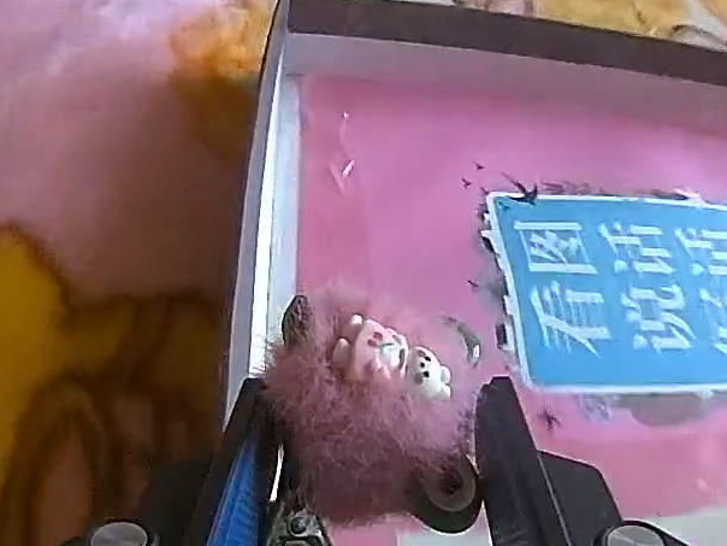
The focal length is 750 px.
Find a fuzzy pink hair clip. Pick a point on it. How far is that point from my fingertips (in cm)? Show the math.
Where the fingertips would meet: pixel (370, 420), depth ≈ 13.1 cm
Fuzzy pink hair clip: pixel (370, 394), depth ≈ 10.4 cm
Forward = object depth - fingertip depth = 10.4 - 13.1 = -2.7 cm
Right of the fingertips ≈ 0.0 cm
Down from the fingertips ≈ -1.1 cm
Straight-line distance = √(forward² + right² + down²) = √((-2.7)² + 0.0² + (-1.1)²) = 2.9 cm
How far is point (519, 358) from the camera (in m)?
0.220
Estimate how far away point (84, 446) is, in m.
0.183
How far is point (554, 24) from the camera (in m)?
0.297
